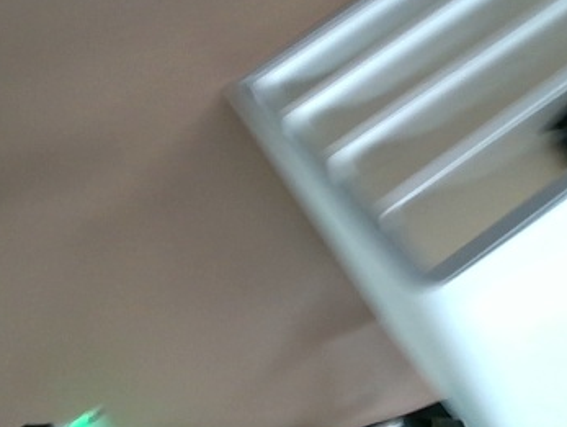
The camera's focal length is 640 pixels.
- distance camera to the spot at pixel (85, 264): 53.7 centimeters
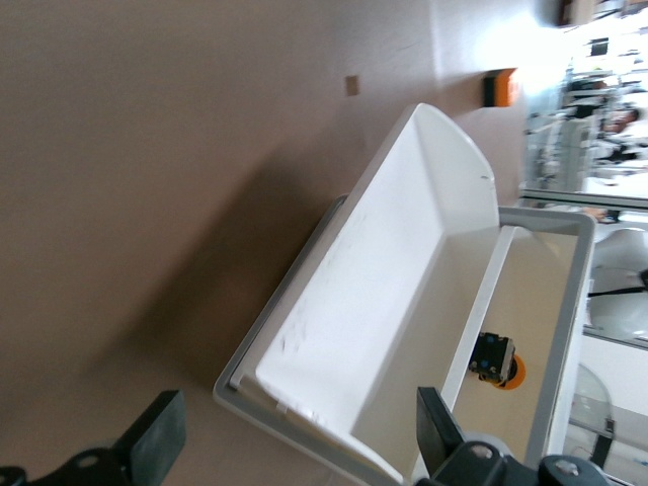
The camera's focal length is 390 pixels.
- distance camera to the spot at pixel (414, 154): 36.3 centimeters
